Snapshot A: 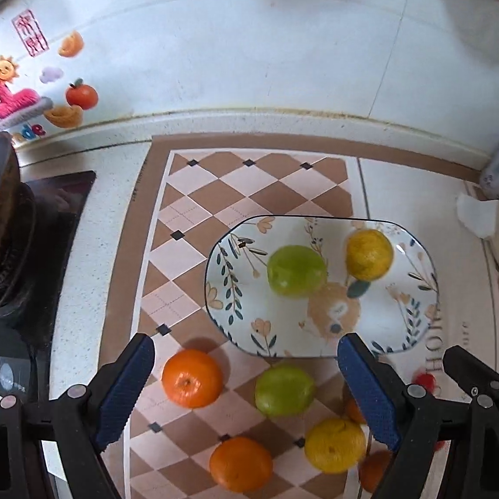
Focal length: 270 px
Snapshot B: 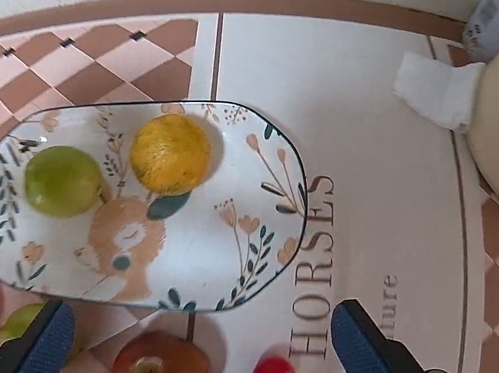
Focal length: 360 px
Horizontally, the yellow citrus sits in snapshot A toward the right.
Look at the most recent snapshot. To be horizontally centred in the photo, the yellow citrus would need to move right.
